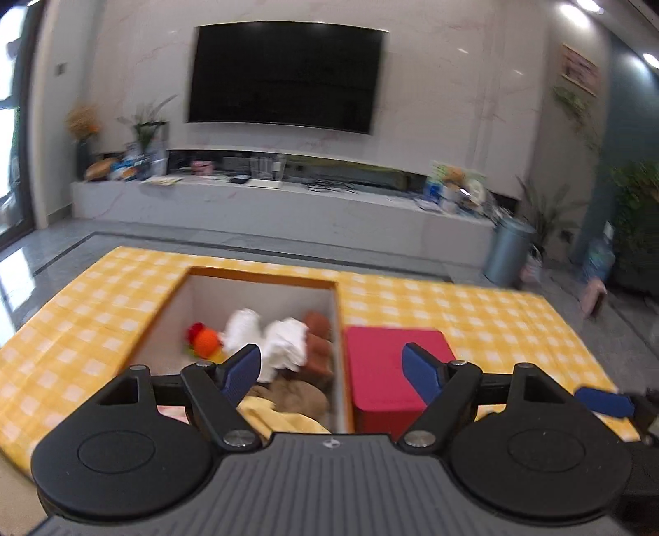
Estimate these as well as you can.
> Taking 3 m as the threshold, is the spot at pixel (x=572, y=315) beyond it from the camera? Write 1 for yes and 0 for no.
0
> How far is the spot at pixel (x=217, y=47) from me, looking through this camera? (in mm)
Estimated at 1471 mm.
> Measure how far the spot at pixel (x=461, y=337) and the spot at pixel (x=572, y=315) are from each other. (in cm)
Roughly 163.4 cm.
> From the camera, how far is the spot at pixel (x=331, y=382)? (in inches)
I'd estimate 14.0 in.
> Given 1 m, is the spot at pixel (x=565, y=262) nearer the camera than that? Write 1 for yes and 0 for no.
0
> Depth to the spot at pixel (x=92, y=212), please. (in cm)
Looks like 184.0 cm.
